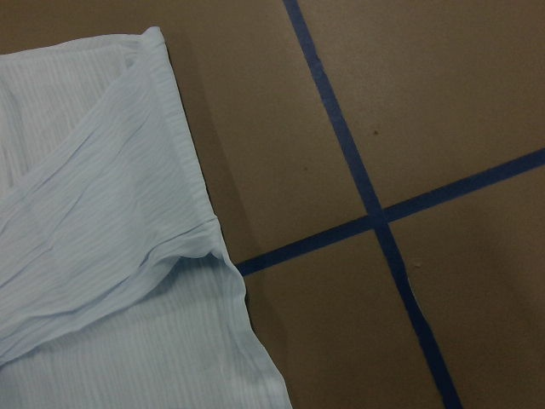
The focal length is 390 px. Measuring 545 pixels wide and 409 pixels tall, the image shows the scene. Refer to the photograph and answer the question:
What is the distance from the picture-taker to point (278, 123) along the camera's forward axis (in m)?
0.294

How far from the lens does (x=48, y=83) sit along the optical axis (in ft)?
1.164

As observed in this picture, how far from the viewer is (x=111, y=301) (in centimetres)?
29.2

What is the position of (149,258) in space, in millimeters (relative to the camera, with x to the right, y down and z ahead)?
(-88, 39, 279)

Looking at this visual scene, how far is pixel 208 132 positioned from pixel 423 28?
0.175 metres

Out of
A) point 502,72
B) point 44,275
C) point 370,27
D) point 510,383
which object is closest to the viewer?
point 510,383

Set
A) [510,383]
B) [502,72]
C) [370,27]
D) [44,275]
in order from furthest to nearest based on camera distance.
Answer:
[44,275]
[370,27]
[502,72]
[510,383]

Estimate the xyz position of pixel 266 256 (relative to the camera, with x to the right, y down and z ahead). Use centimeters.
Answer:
(-0.5, 3.7, 27.7)

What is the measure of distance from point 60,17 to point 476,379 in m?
0.446

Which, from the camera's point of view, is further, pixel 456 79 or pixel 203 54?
pixel 203 54

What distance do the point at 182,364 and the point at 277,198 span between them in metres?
0.133

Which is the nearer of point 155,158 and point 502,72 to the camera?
point 502,72

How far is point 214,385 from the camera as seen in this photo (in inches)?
10.44

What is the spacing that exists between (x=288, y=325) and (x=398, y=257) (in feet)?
0.282

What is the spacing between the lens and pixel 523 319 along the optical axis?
9.17 inches

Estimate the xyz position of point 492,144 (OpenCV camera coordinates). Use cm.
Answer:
(14.3, -3.8, 25.6)

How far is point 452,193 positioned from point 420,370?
11.3 centimetres

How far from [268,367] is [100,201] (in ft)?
0.598

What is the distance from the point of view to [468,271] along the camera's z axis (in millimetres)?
245

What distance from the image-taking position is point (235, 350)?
0.866ft

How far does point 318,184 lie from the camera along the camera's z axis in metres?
0.278

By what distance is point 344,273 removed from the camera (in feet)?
0.860

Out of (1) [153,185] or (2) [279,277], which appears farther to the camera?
(1) [153,185]
